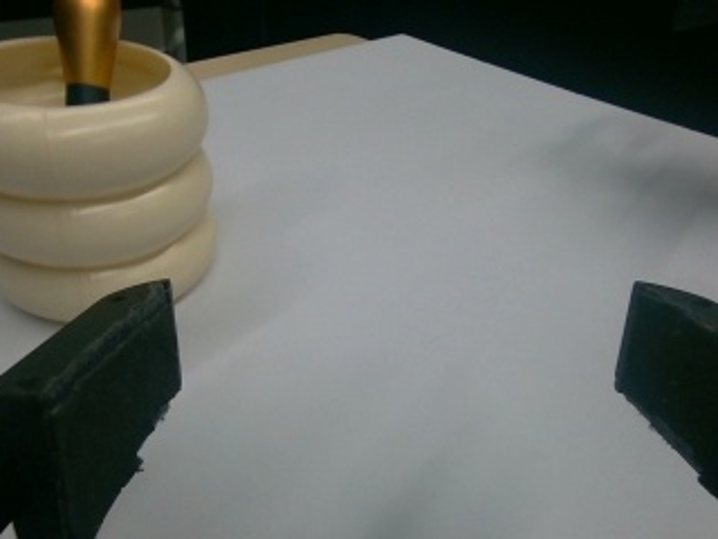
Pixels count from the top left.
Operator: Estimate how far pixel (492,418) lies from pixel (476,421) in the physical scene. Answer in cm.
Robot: Around 0.8 centimeters.
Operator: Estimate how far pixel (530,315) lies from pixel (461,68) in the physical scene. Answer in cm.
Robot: Around 42.5 centimeters.
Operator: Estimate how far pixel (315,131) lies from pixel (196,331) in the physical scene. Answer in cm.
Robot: Around 23.5 centimeters.
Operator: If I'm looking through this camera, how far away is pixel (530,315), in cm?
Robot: Around 26.1 centimeters.
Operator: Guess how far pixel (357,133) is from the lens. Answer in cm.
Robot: Around 40.9 centimeters.
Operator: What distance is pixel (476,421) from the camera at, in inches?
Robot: Around 8.1 inches.
